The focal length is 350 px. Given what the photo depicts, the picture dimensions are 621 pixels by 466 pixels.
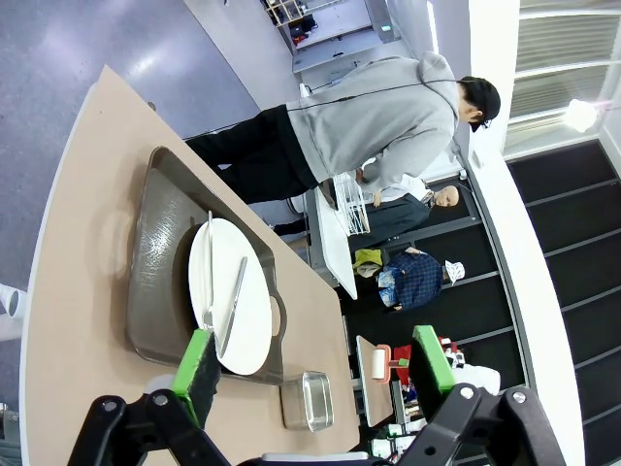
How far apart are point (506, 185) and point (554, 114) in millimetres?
1117

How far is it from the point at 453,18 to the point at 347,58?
7.069 ft

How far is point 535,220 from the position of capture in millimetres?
3489

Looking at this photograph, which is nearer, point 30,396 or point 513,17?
point 30,396

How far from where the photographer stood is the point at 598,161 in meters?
3.323

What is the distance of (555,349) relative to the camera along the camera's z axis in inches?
115.78

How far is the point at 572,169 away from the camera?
11.352 feet

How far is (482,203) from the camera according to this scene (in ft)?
12.773

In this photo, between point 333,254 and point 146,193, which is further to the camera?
point 333,254

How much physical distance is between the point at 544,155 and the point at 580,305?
1902mm

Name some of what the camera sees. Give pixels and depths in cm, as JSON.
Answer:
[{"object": "tray", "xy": [156, 252], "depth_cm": 42.3}, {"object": "table", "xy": [79, 244], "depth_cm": 30.3}]

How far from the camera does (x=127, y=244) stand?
0.376 metres

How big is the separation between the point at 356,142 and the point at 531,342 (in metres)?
3.174

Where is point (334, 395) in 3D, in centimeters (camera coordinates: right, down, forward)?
(7.3, 47.5, 99.2)

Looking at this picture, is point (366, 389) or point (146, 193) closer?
point (146, 193)

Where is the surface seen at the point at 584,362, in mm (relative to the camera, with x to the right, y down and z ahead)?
(2880, 1303, 2726)

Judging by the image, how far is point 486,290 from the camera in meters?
3.594

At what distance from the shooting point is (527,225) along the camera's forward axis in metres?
3.522
